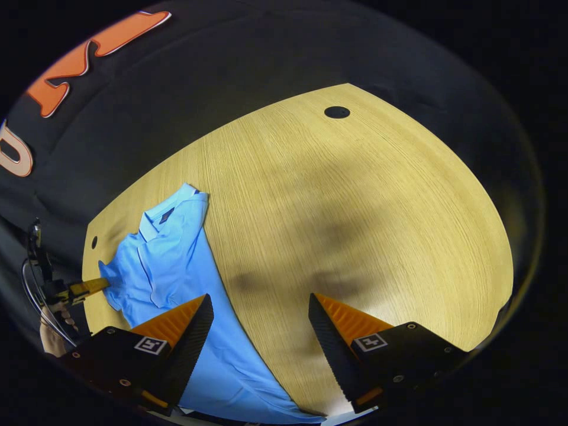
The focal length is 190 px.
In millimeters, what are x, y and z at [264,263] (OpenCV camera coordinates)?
(-25, 75, 238)

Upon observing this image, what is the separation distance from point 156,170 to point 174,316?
1.661 feet

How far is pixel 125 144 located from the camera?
0.319 m

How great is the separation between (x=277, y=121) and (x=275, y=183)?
19.2cm

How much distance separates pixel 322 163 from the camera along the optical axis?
0.288m

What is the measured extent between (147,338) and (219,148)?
16.50 inches

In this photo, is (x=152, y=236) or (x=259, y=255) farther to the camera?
(x=152, y=236)

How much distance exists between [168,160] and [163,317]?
499 mm

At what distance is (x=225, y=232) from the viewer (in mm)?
278

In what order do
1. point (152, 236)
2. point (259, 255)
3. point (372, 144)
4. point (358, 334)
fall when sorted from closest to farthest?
point (358, 334)
point (259, 255)
point (372, 144)
point (152, 236)

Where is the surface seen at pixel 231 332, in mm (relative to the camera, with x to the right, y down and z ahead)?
(-62, 178, 196)

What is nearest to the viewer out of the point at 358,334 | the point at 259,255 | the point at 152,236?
the point at 358,334

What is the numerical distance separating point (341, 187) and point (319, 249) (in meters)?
0.105

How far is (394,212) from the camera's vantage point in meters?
0.219

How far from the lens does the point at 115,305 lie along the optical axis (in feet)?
0.840

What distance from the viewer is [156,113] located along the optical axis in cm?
29.5

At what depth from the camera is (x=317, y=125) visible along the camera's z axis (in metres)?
0.334

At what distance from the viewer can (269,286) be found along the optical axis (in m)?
0.221

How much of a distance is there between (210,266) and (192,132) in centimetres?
38.2

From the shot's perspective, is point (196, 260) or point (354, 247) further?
point (196, 260)

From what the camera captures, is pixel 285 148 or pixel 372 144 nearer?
pixel 372 144

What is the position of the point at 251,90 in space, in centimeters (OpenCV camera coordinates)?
(-6.1, -32.5, 35.1)

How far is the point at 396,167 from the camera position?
24.6 cm
